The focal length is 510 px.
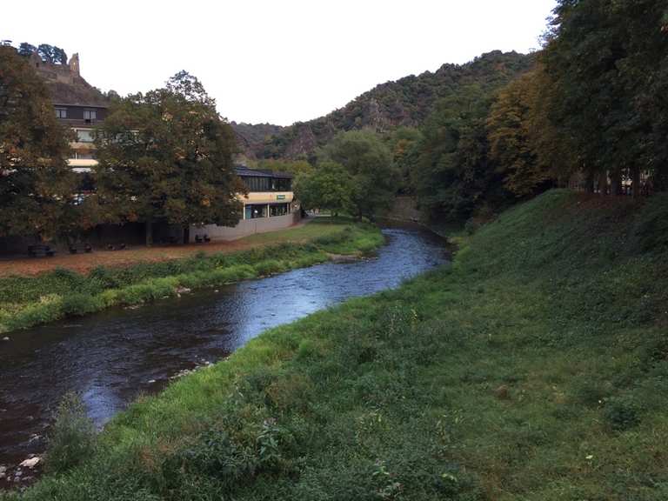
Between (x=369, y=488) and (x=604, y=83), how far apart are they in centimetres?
1628

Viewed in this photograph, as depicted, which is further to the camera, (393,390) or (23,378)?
(23,378)

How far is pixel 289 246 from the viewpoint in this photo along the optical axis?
4238cm

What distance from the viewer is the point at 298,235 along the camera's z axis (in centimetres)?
5147

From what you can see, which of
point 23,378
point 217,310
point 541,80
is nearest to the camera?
point 23,378

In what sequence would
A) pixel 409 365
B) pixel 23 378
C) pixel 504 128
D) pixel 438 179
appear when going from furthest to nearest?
1. pixel 438 179
2. pixel 504 128
3. pixel 23 378
4. pixel 409 365

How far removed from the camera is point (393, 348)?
1516 centimetres

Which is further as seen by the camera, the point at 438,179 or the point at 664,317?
the point at 438,179

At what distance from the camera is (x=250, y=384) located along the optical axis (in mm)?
12250

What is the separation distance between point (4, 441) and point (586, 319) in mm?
14985

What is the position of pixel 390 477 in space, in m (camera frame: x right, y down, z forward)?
(0.82, 3.29, 7.45)

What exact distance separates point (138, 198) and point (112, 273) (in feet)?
29.7

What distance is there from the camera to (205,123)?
3978 cm

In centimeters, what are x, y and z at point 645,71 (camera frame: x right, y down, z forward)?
(793, -455, 1310)

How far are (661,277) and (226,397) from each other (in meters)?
12.1

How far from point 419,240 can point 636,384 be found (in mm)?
46816

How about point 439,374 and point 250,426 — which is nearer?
point 250,426

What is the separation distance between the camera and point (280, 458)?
855 cm

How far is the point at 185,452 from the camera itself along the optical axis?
8.48m

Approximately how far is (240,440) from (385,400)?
3461mm

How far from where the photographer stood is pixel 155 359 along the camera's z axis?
17.6m

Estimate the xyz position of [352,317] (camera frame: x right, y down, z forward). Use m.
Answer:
(0.73, 2.65, 20.22)

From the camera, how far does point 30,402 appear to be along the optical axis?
14.0 m
